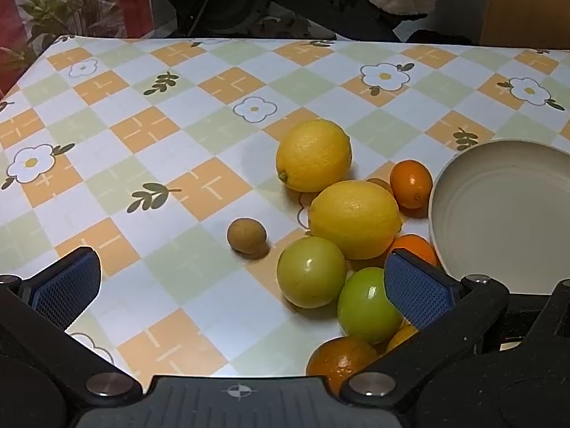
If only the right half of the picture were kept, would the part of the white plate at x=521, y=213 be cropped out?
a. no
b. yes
a
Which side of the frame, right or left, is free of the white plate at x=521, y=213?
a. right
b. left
b
